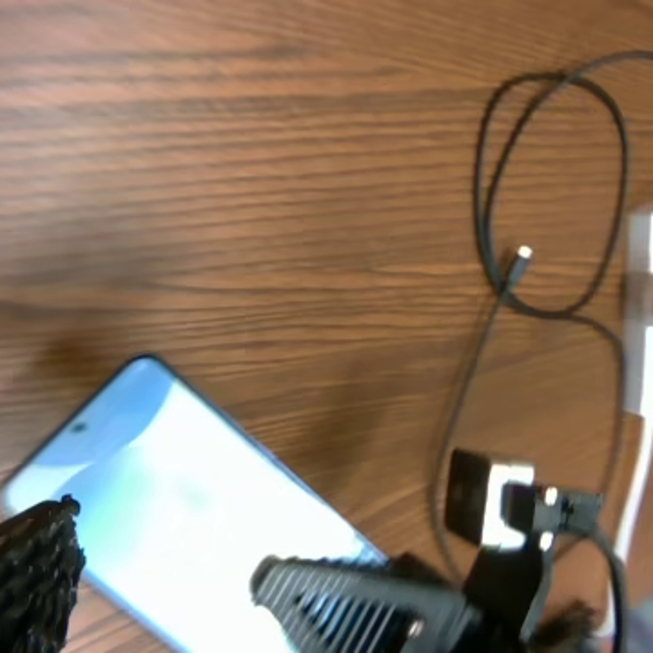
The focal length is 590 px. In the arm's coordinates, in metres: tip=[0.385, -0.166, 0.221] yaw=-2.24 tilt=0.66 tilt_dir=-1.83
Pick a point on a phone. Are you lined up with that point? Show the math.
Phone: at (198, 506)
Going straight down, the gripper lands at: (79, 313)
Error right in the image ≈ 0.019 m
Error up in the image ≈ -0.061 m
Image right, in the arm's axes = (cos(yaw), sin(yaw)) = (cos(-2.24), sin(-2.24)) = (-0.620, -0.784)
Image up, in the arm's axes = (-sin(yaw), cos(yaw)) = (0.784, -0.620)
Move = error right × image right + error up × image up = 0.019 × (-0.620, -0.784) + (-0.061) × (0.784, -0.620) = (-0.060, 0.023) m
Goal = tip + move = (0.385, -0.166) + (-0.060, 0.023) = (0.325, -0.143) m
Distance to move = √((-0.060)² + 0.023²) = 0.064 m
Lined up (within 0.02 m)? 0.064 ≥ 0.02, so no
